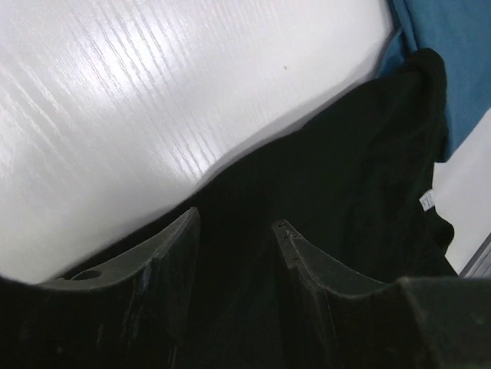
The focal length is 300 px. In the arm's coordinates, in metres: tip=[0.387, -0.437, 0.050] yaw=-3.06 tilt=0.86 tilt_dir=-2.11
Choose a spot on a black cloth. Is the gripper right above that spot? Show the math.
Black cloth: at (348, 177)
Spot straight below the gripper: (218, 217)
Error right in the picture ≈ 0.098 m
Error up in the picture ≈ 0.013 m
Picture right, in the arm's axes = (cos(yaw), sin(yaw)) = (cos(-3.06), sin(-3.06)) = (-0.997, -0.082)
Picture up, in the arm's axes = (-sin(yaw), cos(yaw)) = (0.082, -0.997)
Move = error right × picture right + error up × picture up = 0.098 × (-0.997, -0.082) + 0.013 × (0.082, -0.997) = (-0.097, -0.021) m
New position = tip + move = (0.387, -0.437) + (-0.097, -0.021) = (0.290, -0.458) m
Distance to move = √((-0.097)² + (-0.021)²) = 0.099 m
Lined up (within 0.02 m)? 0.099 ≥ 0.02, so no
